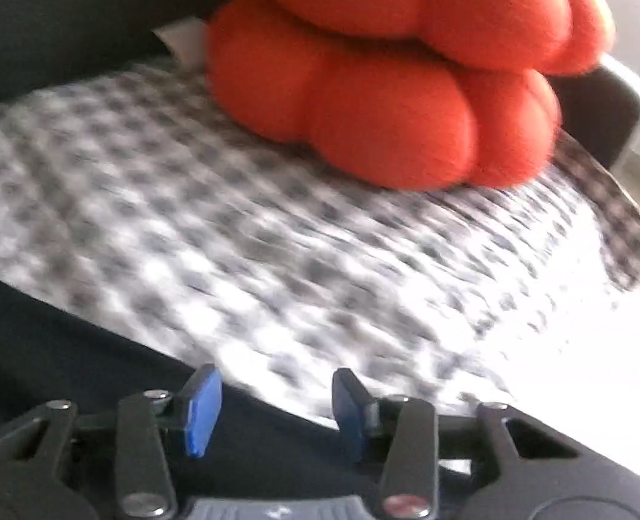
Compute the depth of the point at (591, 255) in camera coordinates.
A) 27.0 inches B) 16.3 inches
B)
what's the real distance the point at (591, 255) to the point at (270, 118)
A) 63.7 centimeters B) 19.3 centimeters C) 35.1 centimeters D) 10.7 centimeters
C)
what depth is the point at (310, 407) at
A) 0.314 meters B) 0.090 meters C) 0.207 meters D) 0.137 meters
C)
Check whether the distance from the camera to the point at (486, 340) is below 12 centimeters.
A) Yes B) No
B)
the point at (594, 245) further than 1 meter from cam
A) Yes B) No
B)
